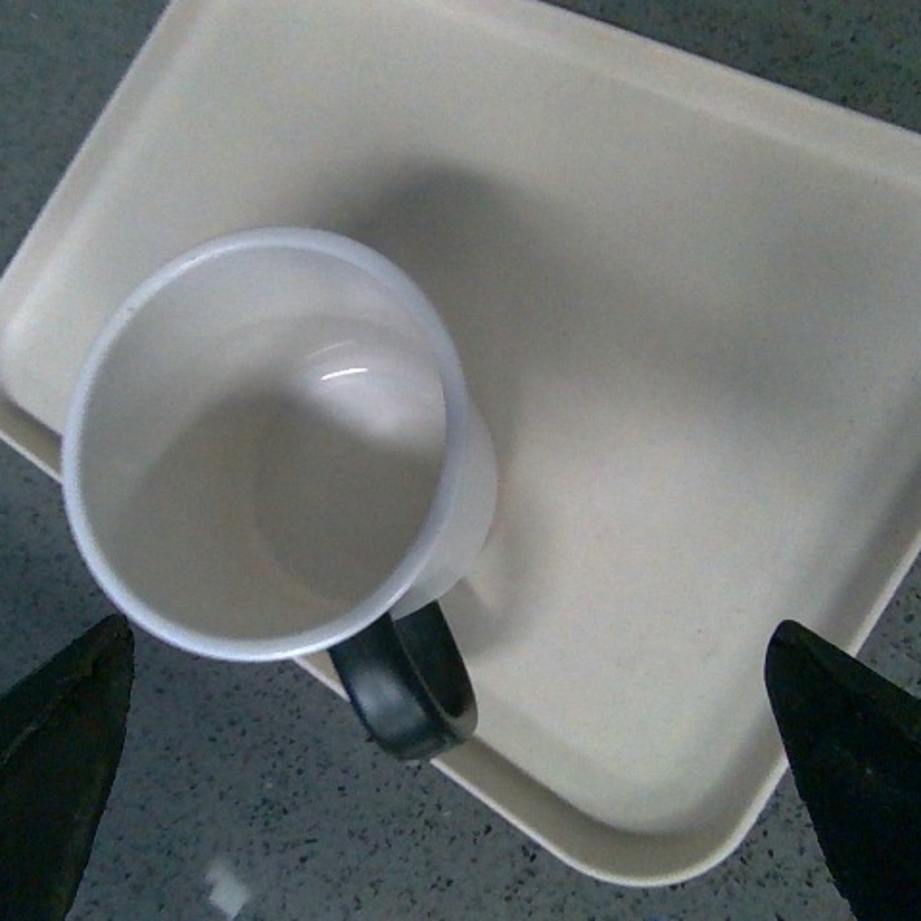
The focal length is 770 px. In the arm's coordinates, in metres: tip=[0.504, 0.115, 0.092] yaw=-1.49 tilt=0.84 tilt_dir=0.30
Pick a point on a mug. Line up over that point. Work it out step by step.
Mug: at (283, 480)
Spot straight below the gripper: (513, 671)
Gap right in the picture ≈ -0.071 m
Gap up in the picture ≈ 0.059 m
Picture right, in the arm's axes = (cos(yaw), sin(yaw)) = (cos(-1.49), sin(-1.49)) = (0.081, -0.997)
Picture up, in the arm's axes = (-sin(yaw), cos(yaw)) = (0.997, 0.081)
Move = gap right × picture right + gap up × picture up = -0.071 × (0.081, -0.997) + 0.059 × (0.997, 0.081) = (0.053, 0.076) m
New position = tip + move = (0.504, 0.115) + (0.053, 0.076) = (0.557, 0.191) m
Distance to move = √(0.053² + 0.076²) = 0.093 m
Lined up before the move (within 0.02 m)? 0.093 ≥ 0.02, so no
